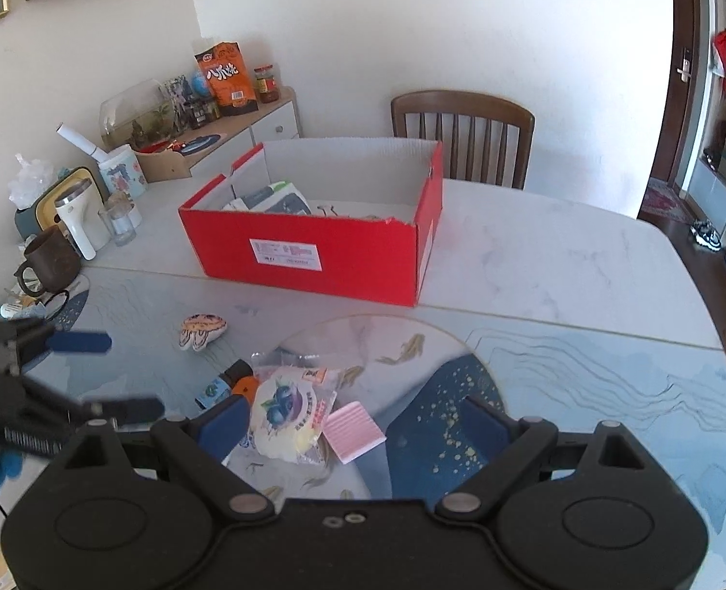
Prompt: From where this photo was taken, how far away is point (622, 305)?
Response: Roughly 35.4 centimeters.

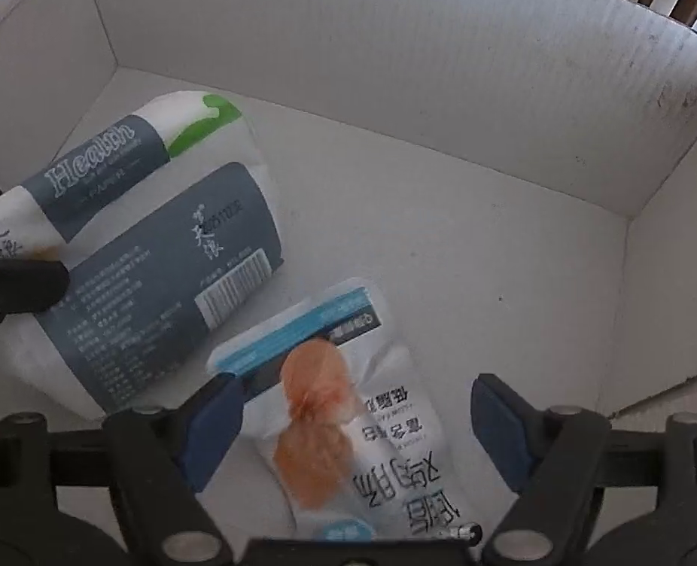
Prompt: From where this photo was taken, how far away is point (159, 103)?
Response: Roughly 18.0 centimeters.

